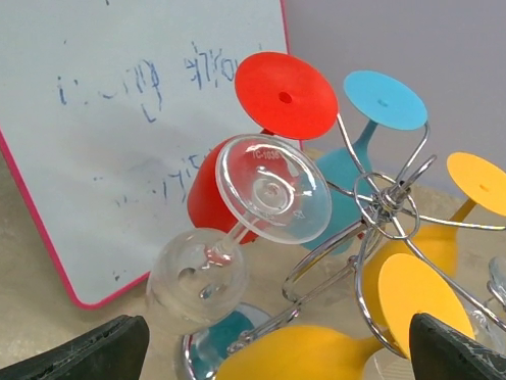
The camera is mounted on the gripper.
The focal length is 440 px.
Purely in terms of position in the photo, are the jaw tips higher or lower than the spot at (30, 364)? higher
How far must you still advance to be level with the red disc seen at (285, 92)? 0.202 m
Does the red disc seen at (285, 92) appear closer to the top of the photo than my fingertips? yes
